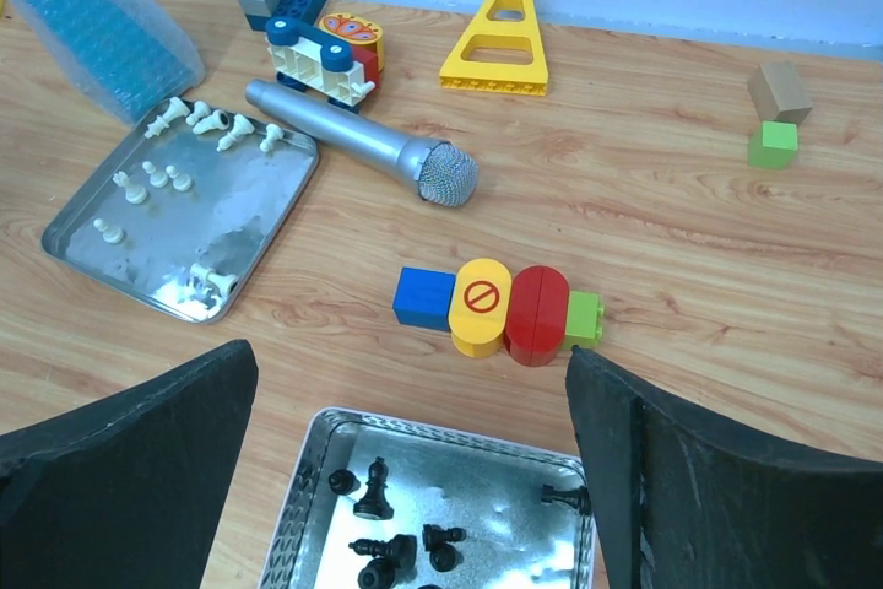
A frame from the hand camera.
How far left or right of the fingertips is the yellow block at pixel (483,276)?
[a] left: 0.042 m [b] right: 0.042 m
-> [b]
How far apart sideways are the gripper tips and the grey tray at pixel (209,226), and in what direction?
[a] left: 0.181 m [b] right: 0.181 m
-> [a]
Would you say the microphone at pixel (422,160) is less than 0.6 m from the gripper's fingertips?
[a] No [b] Yes
-> [b]
Would the gripper still be short of the yellow block at pixel (483,276) after advancing 0.3 m in the direction it points?
[a] No [b] Yes
-> [a]
